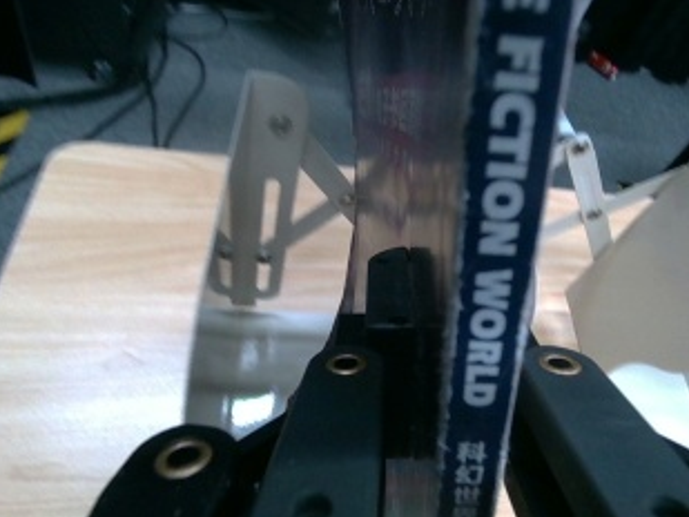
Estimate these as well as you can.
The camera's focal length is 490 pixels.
- The spot at pixel 170,252 and the spot at pixel 21,132: distance, in m? A rough figure will do.
= 1.11
- Could you estimate how much farther the spot at pixel 681,125 is from the camera than the spot at pixel 61,45, in m? A rough figure will do.
= 0.66
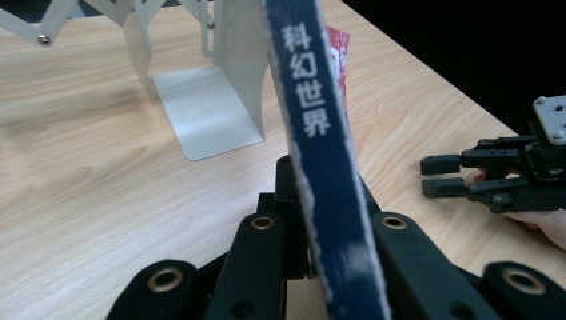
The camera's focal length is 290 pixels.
- The spot at pixel 331,219 and the spot at pixel 20,210: distance, in m? A rough figure will do.
= 0.28
- Could you estimate how much farther the spot at pixel 196,202 is from the camera than the spot at pixel 331,219, in m? A rough figure will do.
= 0.21
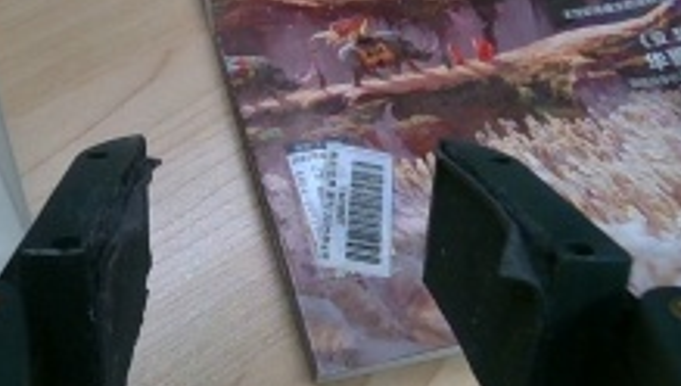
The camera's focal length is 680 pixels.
- The spot at pixel 486,107 and the spot at pixel 402,38: distance, in m? A rough figure will do.
= 0.04
